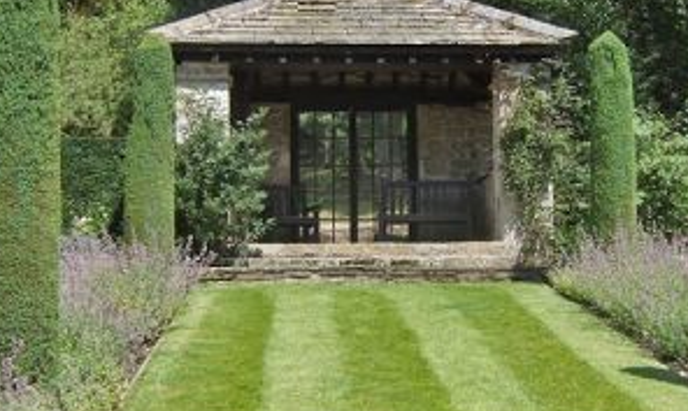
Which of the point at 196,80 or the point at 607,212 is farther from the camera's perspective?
the point at 196,80

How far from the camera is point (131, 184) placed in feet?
54.1

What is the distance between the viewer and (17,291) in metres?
8.41

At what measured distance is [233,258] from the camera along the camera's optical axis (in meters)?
18.3

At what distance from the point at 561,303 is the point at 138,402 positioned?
6.68 meters

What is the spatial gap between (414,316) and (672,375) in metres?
4.04

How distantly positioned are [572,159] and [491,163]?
2620mm

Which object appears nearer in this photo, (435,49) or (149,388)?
(149,388)

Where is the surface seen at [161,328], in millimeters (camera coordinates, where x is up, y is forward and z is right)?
(-1220, 12796, -1802)

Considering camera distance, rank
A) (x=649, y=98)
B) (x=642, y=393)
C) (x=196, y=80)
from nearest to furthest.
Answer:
(x=642, y=393)
(x=196, y=80)
(x=649, y=98)

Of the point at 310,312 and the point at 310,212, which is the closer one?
the point at 310,312

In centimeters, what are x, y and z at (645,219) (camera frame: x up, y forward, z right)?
(-20, 1849, 437)

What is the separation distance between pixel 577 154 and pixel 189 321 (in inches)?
282

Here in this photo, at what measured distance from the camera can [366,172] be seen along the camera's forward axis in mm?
21751

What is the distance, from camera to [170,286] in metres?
13.4

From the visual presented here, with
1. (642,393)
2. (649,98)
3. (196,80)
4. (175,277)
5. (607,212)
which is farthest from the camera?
(649,98)

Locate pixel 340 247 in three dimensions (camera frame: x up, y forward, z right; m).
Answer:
(-0.63, 19.42, -0.05)

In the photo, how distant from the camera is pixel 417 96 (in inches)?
856

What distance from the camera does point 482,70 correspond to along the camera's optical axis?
20706 millimetres

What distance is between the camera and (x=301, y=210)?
808 inches

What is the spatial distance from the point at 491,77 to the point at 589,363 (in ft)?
34.0

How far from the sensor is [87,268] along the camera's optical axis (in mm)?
12121

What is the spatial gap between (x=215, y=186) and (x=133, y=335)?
23.3 feet
